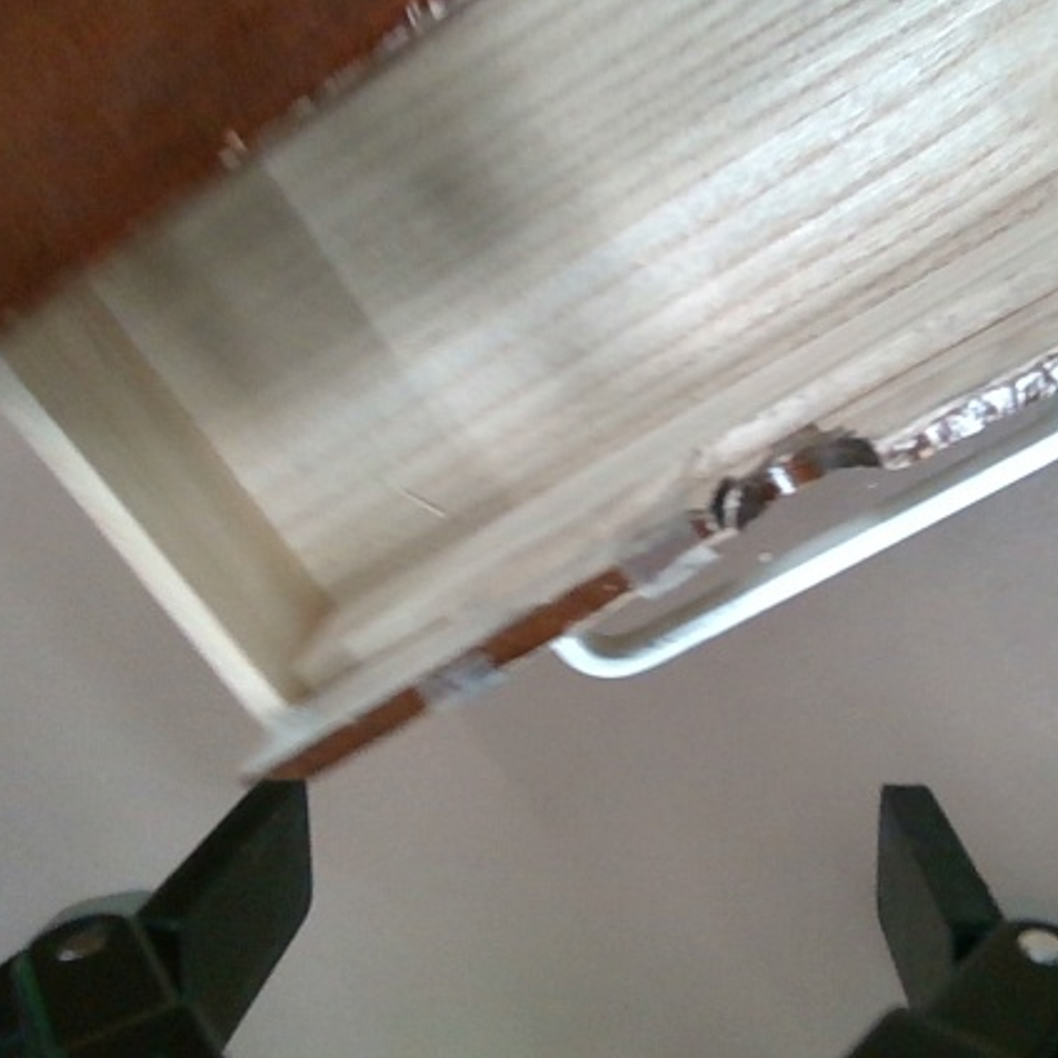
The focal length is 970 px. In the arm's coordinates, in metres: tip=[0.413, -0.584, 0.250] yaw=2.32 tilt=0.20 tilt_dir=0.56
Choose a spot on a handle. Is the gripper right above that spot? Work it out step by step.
Handle: at (624, 656)
Spot straight below the gripper: (653, 444)
Error right in the picture ≈ -0.003 m
Error up in the picture ≈ -0.023 m
Picture right, in the arm's axes = (cos(yaw), sin(yaw)) = (cos(2.32), sin(2.32)) = (-0.681, 0.732)
Picture up, in the arm's axes = (-sin(yaw), cos(yaw)) = (-0.732, -0.681)
Move = error right × picture right + error up × picture up = -0.003 × (-0.681, 0.732) + (-0.023) × (-0.732, -0.681) = (0.019, 0.013) m
Target = tip + move = (0.413, -0.584) + (0.019, 0.013) = (0.432, -0.571) m
Distance to move = √(0.019² + 0.013²) = 0.023 m
Lined up (within 0.02 m)? 0.023 ≥ 0.02, so no
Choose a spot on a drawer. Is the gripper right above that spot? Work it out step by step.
Drawer: at (866, 146)
Spot straight below the gripper: (653, 444)
Error right in the picture ≈ 0.064 m
Error up in the picture ≈ 0.115 m
Picture right, in the arm's axes = (cos(yaw), sin(yaw)) = (cos(2.32), sin(2.32)) = (-0.681, 0.732)
Picture up, in the arm's axes = (-sin(yaw), cos(yaw)) = (-0.732, -0.681)
Move = error right × picture right + error up × picture up = 0.064 × (-0.681, 0.732) + 0.115 × (-0.732, -0.681) = (-0.128, -0.031) m
Target = tip + move = (0.413, -0.584) + (-0.128, -0.031) = (0.285, -0.615) m
Distance to move = √((-0.128)² + (-0.031)²) = 0.132 m
Lined up (within 0.02 m)? 0.132 ≥ 0.02, so no
